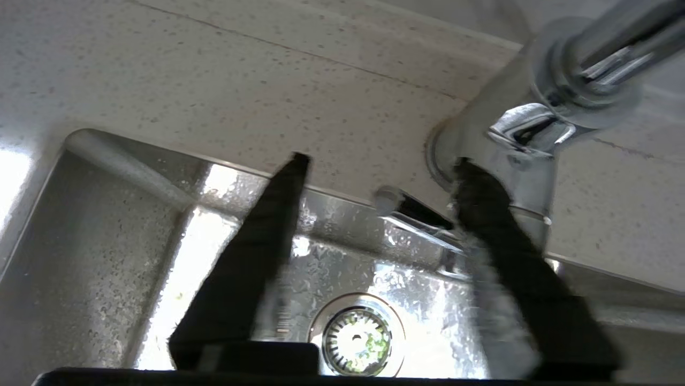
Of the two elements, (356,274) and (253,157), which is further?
(356,274)

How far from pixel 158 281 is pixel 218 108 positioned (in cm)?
25.7

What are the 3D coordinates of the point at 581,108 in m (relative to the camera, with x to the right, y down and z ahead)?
(0.090, -0.034, 0.132)

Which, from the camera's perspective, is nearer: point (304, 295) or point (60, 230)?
point (60, 230)

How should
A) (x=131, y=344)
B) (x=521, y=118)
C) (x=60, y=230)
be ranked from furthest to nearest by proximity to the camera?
(x=131, y=344)
(x=60, y=230)
(x=521, y=118)

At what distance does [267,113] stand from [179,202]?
191 mm

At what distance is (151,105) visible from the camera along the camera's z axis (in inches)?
9.48

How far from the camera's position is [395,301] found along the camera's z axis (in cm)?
43.9

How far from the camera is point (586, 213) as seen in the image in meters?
0.26

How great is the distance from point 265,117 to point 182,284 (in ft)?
0.89

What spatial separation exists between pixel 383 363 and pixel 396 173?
0.929 feet

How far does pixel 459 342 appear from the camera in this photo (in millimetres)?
435

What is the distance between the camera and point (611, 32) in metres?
0.11

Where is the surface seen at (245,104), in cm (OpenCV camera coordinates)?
(-7.1, -6.7, 25.1)

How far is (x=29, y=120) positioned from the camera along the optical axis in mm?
227

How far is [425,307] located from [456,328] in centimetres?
4.6

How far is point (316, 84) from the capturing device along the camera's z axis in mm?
257

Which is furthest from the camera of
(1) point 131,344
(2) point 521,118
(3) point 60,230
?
(1) point 131,344

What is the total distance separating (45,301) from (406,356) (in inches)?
14.28

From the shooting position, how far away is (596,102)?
0.13m

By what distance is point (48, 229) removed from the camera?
234 mm

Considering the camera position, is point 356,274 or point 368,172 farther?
point 356,274

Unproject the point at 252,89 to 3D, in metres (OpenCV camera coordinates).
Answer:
(-0.066, -0.078, 0.254)
